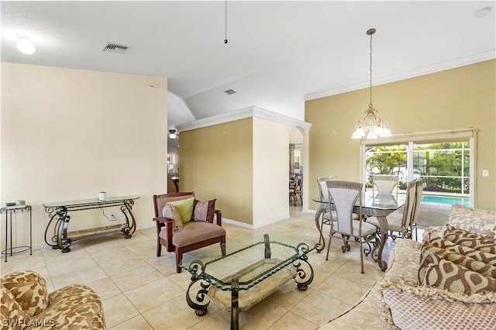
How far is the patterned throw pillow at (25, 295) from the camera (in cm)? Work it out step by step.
Endpoints: (11, 272), (45, 310)
Actual size ≈ 29.5 cm
Apparent size = √((45 - 11)² + (310 - 272)²) = 51 px
Focal length ≈ 230 px
Depth = focal length · actual size / apparent size = 230 · 29.5 / 51 = 133.0 cm
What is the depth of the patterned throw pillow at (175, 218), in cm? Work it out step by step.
Endpoints: (164, 205), (181, 228)
Actual size ≈ 39.9 cm
Apparent size = √((181 - 164)² + (228 - 205)²) = 29 px
Depth = focal length · actual size / apparent size = 230 · 39.9 / 29 = 316.4 cm
